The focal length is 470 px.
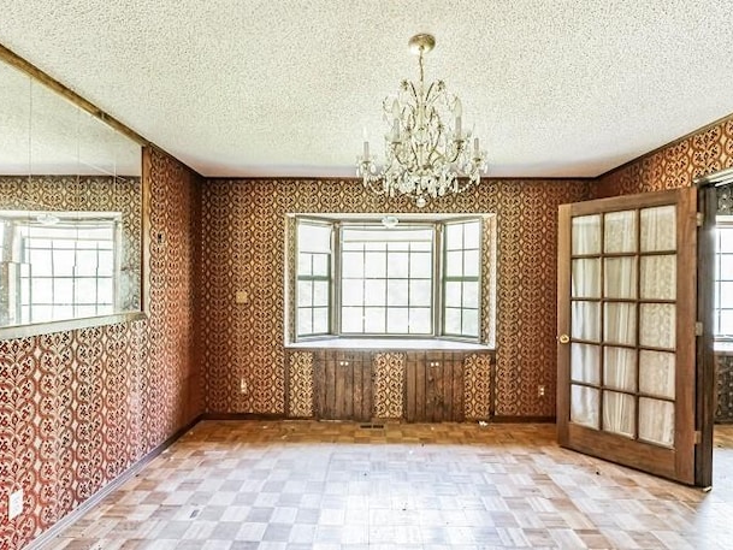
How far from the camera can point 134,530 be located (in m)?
2.72

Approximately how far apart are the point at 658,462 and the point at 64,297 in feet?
13.8

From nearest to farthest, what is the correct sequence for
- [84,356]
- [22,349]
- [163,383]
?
1. [22,349]
2. [84,356]
3. [163,383]

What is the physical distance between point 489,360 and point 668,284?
74.0 inches

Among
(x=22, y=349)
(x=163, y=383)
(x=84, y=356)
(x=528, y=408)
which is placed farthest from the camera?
(x=528, y=408)

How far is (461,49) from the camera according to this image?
216 cm

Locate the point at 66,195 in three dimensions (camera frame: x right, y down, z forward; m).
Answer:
(-1.75, -0.47, 2.74)

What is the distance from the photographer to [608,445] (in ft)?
12.3

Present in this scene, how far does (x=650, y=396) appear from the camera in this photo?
3.51 metres

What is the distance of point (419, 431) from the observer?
452cm

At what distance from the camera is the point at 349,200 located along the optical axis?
488cm

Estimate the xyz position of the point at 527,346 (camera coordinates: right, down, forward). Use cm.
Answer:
(168, 74, 482)

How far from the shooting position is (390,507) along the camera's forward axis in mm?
2987

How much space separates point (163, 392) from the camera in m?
4.00

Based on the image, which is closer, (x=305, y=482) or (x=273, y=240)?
(x=305, y=482)

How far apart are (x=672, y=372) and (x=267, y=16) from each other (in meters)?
3.52

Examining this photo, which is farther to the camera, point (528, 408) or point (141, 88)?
point (528, 408)

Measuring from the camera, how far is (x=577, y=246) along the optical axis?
4058mm

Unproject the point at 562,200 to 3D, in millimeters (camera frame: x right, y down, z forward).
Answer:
(2045, -778, 4834)

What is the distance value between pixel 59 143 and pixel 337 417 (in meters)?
3.44

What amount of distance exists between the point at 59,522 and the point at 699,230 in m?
4.54

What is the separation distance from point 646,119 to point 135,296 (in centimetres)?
388

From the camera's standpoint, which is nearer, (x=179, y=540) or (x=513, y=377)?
(x=179, y=540)
